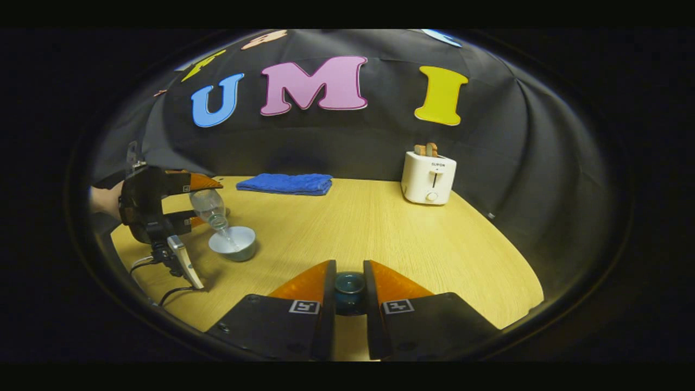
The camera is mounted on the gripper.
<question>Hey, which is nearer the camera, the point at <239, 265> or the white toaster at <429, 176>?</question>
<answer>the point at <239, 265></answer>
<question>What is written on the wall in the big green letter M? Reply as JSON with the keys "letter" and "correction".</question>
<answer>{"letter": "M", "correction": "The big letter M is pink, not green."}</answer>
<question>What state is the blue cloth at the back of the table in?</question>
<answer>Folded and lying flat</answer>
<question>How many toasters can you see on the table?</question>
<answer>I can see one toaster on the table.</answer>
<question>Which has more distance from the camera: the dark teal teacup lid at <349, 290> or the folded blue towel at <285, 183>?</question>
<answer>the folded blue towel</answer>
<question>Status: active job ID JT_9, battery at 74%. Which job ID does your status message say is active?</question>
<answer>The active job ID is JT_9.</answer>
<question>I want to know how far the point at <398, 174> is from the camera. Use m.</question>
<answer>around 0.58 metres</answer>
